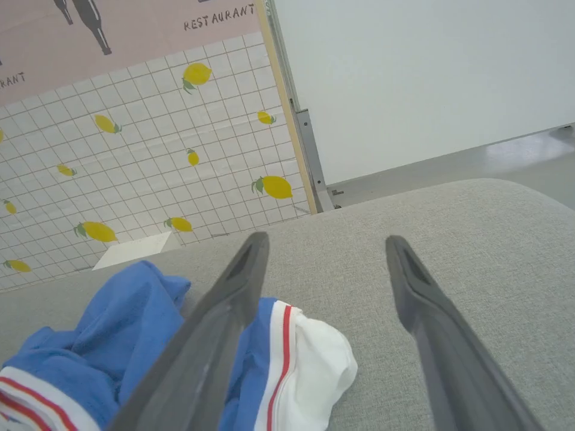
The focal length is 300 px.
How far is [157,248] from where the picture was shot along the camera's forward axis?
3.064 ft

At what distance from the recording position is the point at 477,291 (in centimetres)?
24.8

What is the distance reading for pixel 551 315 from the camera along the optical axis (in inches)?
8.42

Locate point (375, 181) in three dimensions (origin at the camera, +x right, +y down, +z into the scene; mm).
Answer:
(362, -138, 1176)

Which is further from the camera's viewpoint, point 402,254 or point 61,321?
point 61,321

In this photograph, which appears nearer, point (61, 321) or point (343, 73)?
point (61, 321)

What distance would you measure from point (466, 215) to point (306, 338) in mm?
261

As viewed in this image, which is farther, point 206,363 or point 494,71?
point 494,71

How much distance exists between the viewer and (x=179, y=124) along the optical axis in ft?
2.744

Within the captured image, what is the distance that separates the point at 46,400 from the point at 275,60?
0.775 meters

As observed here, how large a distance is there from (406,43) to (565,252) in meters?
0.863

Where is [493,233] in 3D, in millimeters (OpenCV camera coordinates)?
(230, 20, 306)

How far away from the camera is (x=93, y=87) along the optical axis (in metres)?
0.785

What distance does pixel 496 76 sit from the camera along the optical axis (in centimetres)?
93.9

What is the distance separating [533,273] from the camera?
0.250 meters

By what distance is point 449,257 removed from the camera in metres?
0.289

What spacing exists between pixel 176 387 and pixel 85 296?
0.426 meters

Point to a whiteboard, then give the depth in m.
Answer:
(442, 77), 0.943 m
